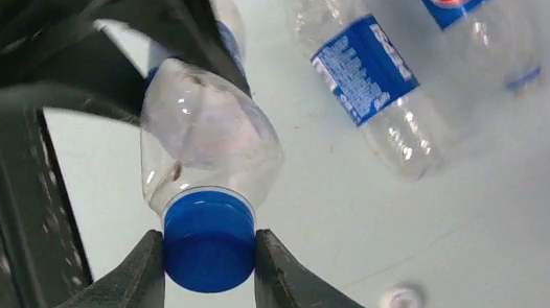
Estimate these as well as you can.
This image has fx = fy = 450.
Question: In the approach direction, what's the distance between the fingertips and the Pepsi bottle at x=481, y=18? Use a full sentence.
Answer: Only counting the approach direction, the Pepsi bottle at x=481, y=18 is forward of the fingertip plane by 27.9cm.

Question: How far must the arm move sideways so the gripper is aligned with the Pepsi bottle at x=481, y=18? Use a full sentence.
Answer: The arm's lateral step to align the jaws with the Pepsi bottle at x=481, y=18 is 23.6cm right.

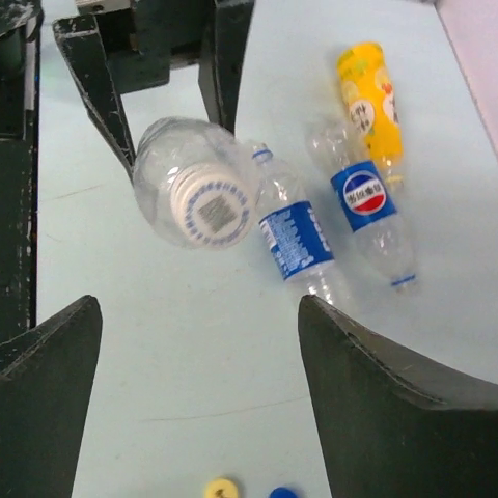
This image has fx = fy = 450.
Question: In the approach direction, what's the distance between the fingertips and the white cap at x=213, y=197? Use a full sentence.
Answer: Only counting the approach direction, the white cap at x=213, y=197 is forward of the fingertip plane by 3.7cm.

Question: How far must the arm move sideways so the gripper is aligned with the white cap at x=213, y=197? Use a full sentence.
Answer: The arm's lateral step to align the jaws with the white cap at x=213, y=197 is 0.6cm right.

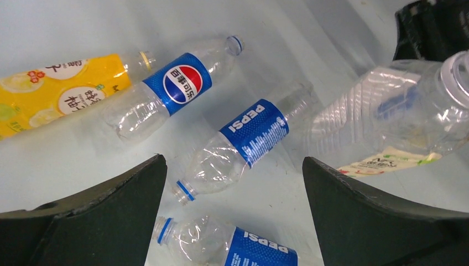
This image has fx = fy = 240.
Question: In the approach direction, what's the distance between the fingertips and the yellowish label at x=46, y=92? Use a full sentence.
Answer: Only counting the approach direction, the yellowish label at x=46, y=92 is forward of the fingertip plane by 12.7cm.

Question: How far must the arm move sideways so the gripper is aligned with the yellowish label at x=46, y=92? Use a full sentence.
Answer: The arm's lateral step to align the jaws with the yellowish label at x=46, y=92 is 21.5cm left.

